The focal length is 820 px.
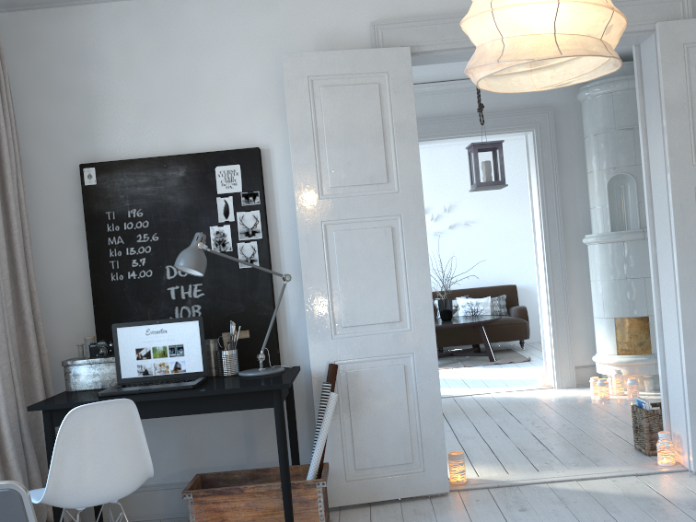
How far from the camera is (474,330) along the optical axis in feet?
33.9

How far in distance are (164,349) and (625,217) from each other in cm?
443

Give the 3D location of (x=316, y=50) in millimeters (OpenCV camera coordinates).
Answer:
(-167, -1107, 4342)

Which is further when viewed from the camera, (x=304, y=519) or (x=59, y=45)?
(x=59, y=45)

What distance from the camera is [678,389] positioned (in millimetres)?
4348

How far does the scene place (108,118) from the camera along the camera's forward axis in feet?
14.3

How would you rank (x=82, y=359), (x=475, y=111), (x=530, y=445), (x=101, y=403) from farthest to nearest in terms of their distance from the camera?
(x=475, y=111)
(x=530, y=445)
(x=82, y=359)
(x=101, y=403)

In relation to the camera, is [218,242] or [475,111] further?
[475,111]

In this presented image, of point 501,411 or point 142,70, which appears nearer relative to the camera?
point 142,70

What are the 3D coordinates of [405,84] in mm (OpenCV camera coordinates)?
(297, -910, 4253)

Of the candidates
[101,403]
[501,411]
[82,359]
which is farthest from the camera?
[501,411]

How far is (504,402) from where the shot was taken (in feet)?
22.4

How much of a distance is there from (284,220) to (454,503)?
5.60ft

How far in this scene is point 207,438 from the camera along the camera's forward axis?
170 inches

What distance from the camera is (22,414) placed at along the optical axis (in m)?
3.85

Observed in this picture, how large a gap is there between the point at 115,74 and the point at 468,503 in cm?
289

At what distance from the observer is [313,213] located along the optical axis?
4169mm

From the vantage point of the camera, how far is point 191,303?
4276 mm

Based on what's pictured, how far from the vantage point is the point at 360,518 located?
3985mm

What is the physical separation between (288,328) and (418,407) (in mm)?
800

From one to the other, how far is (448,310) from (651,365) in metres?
3.53

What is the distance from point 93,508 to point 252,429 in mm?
953

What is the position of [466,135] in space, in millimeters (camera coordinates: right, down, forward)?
(1056, -1116, 7341)
